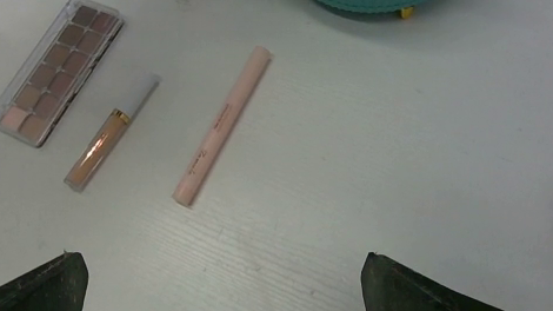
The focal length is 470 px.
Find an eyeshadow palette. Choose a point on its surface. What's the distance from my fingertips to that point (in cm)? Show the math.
Where the fingertips would meet: at (220, 263), depth ≈ 14.9 cm
Eyeshadow palette: at (57, 71), depth ≈ 37.2 cm
Forward = object depth - fingertip depth = 37.2 - 14.9 = 22.3 cm
Right of the fingertips ≈ -13.2 cm
Down from the fingertips ≈ -12.3 cm
Distance = √(forward² + right² + down²) = √(22.3² + (-13.2)² + (-12.3)²) = 28.7 cm
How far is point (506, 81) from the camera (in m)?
0.311
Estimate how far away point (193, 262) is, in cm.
30.6
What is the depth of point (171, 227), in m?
0.317
